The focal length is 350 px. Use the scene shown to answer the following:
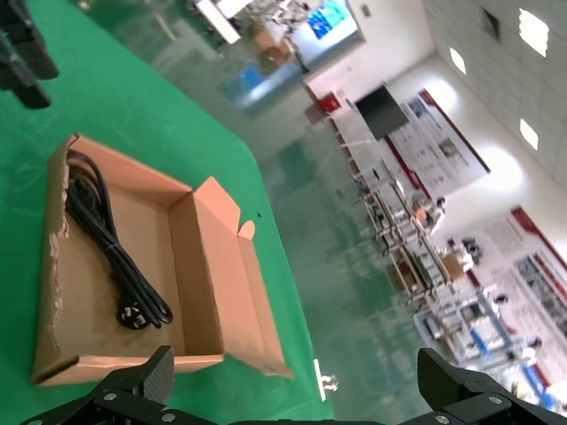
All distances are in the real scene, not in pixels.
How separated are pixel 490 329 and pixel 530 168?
243.3 cm

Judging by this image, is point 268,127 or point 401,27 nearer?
point 268,127

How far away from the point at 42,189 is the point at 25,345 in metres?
0.177

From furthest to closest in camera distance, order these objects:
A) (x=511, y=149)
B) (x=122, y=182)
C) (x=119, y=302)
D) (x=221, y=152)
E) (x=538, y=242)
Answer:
(x=511, y=149) → (x=538, y=242) → (x=221, y=152) → (x=122, y=182) → (x=119, y=302)

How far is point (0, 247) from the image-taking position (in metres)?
0.322

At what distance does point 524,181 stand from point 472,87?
1.849 metres

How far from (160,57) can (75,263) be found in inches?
107.52

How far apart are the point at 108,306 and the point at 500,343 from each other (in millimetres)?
5456

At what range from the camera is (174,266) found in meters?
0.514

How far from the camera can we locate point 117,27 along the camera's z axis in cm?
232.2

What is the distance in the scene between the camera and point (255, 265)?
0.731m

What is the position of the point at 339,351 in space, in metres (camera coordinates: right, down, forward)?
(0.418, 1.060, 2.653)

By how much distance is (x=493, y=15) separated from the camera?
179.37 inches

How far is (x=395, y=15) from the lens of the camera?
18.096 ft

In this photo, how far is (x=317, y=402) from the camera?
0.636 metres

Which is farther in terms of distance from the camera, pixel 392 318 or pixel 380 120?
pixel 380 120

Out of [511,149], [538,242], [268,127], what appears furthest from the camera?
[511,149]

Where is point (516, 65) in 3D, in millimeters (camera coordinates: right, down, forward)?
(3156, -2016, 4673)

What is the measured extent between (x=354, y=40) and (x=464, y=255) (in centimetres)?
379.0

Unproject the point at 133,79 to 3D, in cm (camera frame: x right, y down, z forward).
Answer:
(-30.8, -27.3, 69.9)

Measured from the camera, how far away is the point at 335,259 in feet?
11.912

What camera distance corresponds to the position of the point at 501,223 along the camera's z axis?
499.6 centimetres

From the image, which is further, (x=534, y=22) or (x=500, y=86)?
(x=500, y=86)
